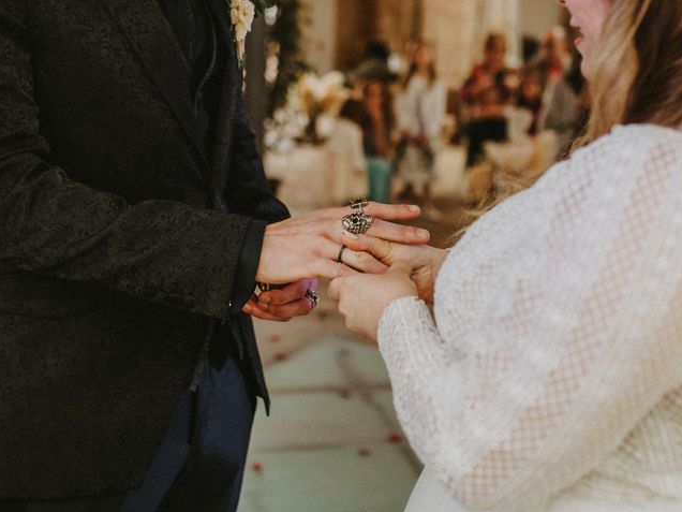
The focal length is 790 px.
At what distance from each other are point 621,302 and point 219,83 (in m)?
0.98

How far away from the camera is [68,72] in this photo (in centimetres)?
127

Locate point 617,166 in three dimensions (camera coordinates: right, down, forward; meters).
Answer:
(0.31, -0.10, 0.89)

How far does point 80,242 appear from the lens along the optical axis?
1.19m

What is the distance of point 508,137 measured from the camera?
29.0ft

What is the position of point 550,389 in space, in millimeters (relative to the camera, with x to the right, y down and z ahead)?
(237, 151, 899)

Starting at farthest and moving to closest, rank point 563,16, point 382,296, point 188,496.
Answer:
point 563,16
point 188,496
point 382,296

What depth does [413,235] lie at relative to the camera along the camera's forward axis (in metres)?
1.39

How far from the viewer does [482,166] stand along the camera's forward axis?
776cm

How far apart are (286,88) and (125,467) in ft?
25.1

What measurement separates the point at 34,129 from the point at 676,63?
92cm

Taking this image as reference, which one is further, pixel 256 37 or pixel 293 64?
pixel 293 64

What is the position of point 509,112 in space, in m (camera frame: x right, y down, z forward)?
(1.90, -1.62, 8.94)

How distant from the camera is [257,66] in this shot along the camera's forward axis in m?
5.34

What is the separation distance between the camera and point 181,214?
49.1 inches

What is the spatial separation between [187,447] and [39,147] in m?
0.69

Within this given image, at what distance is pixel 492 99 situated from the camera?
8.77 metres

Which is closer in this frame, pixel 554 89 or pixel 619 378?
pixel 619 378

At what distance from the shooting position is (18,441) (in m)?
1.33

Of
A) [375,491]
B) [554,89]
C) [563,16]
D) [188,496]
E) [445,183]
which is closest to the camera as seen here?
[188,496]

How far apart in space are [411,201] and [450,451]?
9.28m

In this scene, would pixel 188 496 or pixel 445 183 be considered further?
pixel 445 183

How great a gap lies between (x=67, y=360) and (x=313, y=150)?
904 centimetres
